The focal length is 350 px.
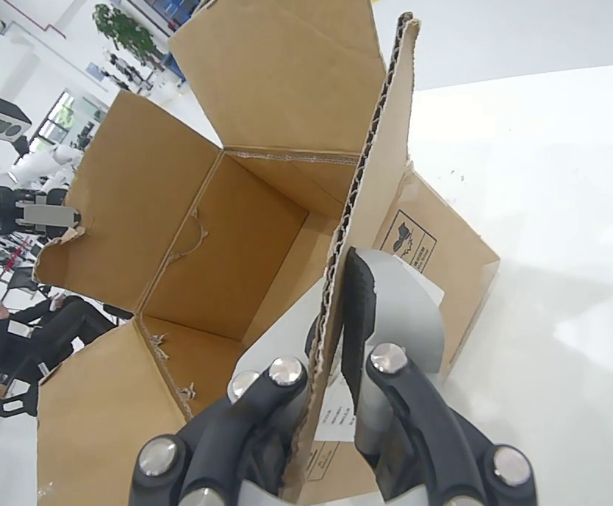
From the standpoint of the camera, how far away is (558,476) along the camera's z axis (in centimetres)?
21.4

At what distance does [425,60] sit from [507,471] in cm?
202.5

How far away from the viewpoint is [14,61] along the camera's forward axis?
6178 millimetres

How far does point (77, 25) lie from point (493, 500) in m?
8.00

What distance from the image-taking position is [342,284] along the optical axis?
115 mm

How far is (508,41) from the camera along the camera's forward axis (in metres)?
1.38

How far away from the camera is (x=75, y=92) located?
6.49 m

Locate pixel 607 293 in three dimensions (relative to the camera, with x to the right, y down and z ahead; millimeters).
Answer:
(237, 31, 249)

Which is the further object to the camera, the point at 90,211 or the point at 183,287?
the point at 183,287

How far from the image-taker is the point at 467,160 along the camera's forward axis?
16.76 inches

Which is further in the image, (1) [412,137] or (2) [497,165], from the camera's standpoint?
(1) [412,137]

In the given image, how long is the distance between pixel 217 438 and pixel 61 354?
2468 mm

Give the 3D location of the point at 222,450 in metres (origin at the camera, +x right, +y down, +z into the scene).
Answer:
(-0.017, 0.038, 0.067)

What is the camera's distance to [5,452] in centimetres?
337.1

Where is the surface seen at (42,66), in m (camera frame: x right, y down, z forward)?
(-4.502, -3.164, 6.335)

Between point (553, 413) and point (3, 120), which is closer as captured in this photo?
point (553, 413)

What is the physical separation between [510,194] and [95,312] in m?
2.42

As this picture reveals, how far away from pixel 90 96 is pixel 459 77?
703.8 centimetres

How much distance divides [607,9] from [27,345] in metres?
2.98

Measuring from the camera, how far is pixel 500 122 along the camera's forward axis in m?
0.42

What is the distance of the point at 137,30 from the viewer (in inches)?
218.34

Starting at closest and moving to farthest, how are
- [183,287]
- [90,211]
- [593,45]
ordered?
[90,211] < [183,287] < [593,45]

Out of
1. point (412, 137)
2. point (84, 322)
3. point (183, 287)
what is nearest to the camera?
point (183, 287)
